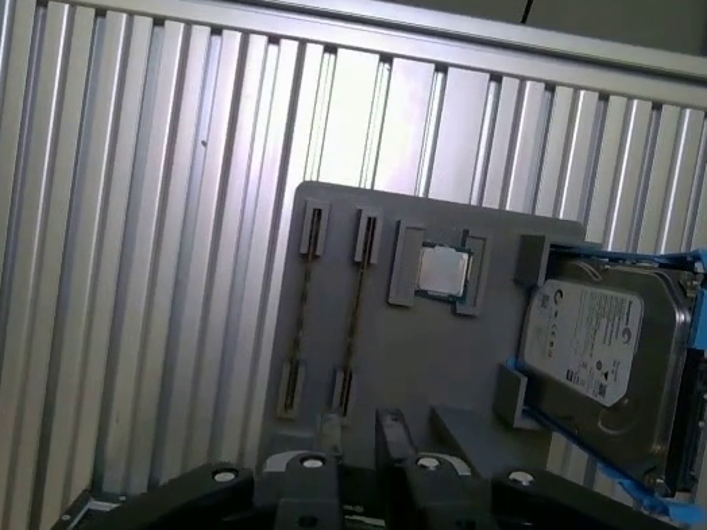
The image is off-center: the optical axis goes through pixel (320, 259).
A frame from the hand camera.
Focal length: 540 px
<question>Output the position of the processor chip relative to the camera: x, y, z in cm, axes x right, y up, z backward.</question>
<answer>(8.5, -1.0, -36.1)</answer>
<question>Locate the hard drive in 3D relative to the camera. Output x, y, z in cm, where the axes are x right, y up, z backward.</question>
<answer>(14.9, -4.6, -27.7)</answer>
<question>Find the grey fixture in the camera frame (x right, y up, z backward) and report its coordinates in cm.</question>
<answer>(8.6, -6.8, -37.3)</answer>
